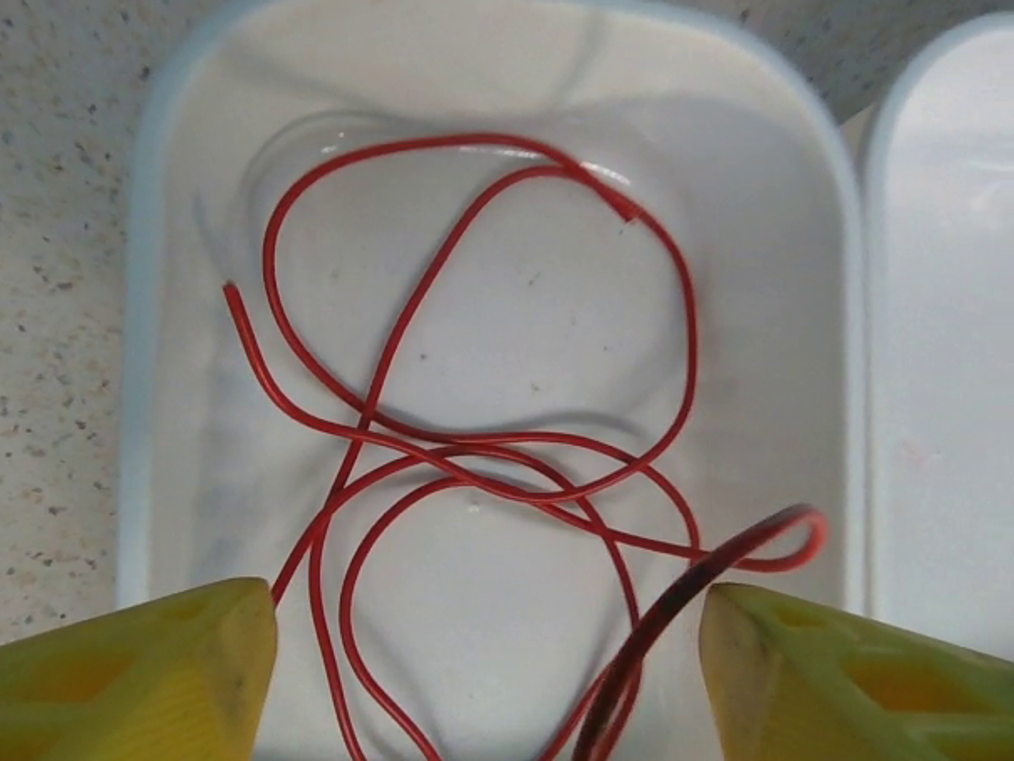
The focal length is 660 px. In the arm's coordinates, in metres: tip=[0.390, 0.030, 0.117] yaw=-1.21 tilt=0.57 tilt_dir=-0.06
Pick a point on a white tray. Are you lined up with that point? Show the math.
White tray: at (490, 609)
Spot straight below the gripper: (400, 508)
Error right in the image: about 0.028 m
Error up in the image: about -0.031 m
Image right, in the arm's axes = (cos(yaw), sin(yaw)) = (cos(-1.21), sin(-1.21)) = (0.353, -0.936)
Image up, in the arm's axes = (-sin(yaw), cos(yaw)) = (0.936, 0.353)
Move = error right * image right + error up * image up = 0.028 * (0.353, -0.936) + (-0.031) * (0.936, 0.353) = (-0.019, -0.037) m
Target = tip + move = (0.390, 0.030) + (-0.019, -0.037) = (0.371, -0.007) m
Length of the move = sqrt((-0.019)^2 + (-0.037)^2) = 0.042 m
Lined up (within 0.02 m)? 0.042 >= 0.02, so no
